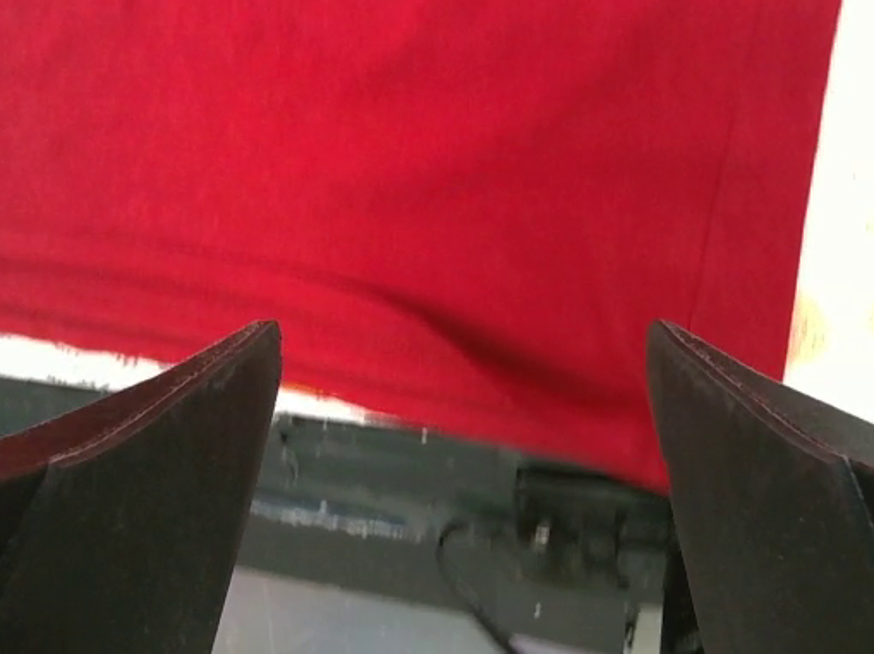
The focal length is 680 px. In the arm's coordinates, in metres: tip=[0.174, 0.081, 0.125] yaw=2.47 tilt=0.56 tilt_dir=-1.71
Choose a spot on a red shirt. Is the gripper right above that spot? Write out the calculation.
Red shirt: at (457, 103)
Going straight down, the gripper lands at: (560, 189)
Gap right in the picture ≈ -0.039 m
Gap up in the picture ≈ 0.029 m
Picture right, in the arm's axes = (cos(yaw), sin(yaw)) = (cos(2.47), sin(2.47)) = (-0.783, 0.622)
Picture up, in the arm's axes = (-sin(yaw), cos(yaw)) = (-0.622, -0.783)
Move = gap right × picture right + gap up × picture up = -0.039 × (-0.783, 0.622) + 0.029 × (-0.622, -0.783) = (0.012, -0.047) m
Goal = tip + move = (0.174, 0.081) + (0.012, -0.047) = (0.186, 0.034) m
Distance to move = √(0.012² + (-0.047)²) = 0.049 m
Lined up (within 0.02 m)? 0.049 ≥ 0.02, so no
